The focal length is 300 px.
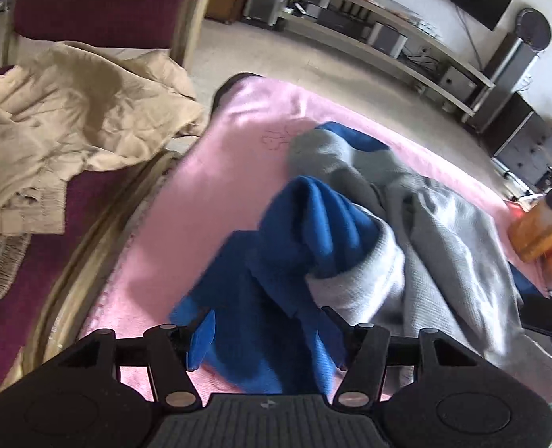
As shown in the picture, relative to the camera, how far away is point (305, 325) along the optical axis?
191mm

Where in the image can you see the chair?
[99,3]

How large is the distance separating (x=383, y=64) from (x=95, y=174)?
7.684ft

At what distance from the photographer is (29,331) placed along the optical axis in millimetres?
132

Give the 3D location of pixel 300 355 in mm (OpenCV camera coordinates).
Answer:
(18, 96, 198)

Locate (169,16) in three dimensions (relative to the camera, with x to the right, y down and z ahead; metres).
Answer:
(-0.114, -0.231, 0.247)

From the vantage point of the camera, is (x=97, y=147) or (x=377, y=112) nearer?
(x=97, y=147)

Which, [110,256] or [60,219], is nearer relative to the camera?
[60,219]

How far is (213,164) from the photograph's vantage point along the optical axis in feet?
0.993

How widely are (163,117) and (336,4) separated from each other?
7.115 feet

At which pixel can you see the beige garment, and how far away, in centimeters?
(39, 138), 16.0 centimeters

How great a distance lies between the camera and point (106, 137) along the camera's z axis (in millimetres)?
200

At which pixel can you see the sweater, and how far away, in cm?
[278,281], 20.0 cm

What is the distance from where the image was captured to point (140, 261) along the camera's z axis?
8.47 inches

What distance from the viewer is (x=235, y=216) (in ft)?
0.890

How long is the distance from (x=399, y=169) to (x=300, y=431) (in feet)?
1.202

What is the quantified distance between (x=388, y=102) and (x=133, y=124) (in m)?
1.762

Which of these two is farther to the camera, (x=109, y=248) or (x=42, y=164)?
(x=109, y=248)

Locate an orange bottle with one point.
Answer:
(540, 229)

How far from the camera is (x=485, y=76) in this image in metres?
1.646

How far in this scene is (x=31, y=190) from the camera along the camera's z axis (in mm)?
124

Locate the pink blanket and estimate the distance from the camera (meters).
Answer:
(195,210), 0.261 meters
